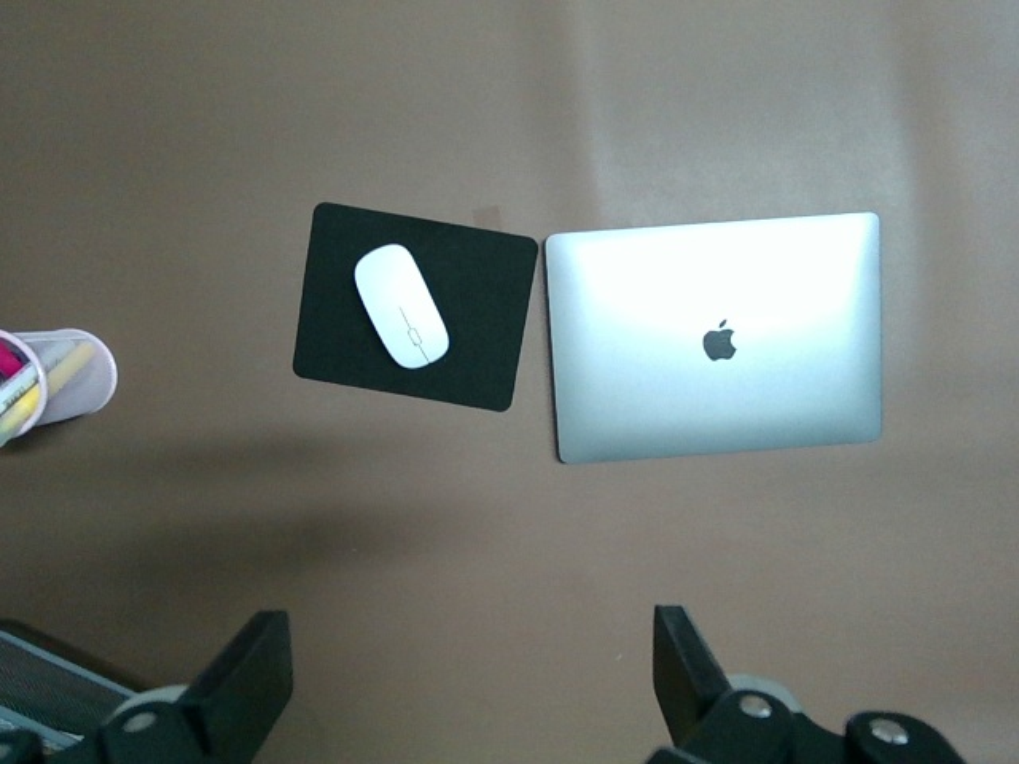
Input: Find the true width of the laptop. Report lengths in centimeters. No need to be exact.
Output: 21cm
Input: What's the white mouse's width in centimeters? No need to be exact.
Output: 5cm
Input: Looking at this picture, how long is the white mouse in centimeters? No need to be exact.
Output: 11cm
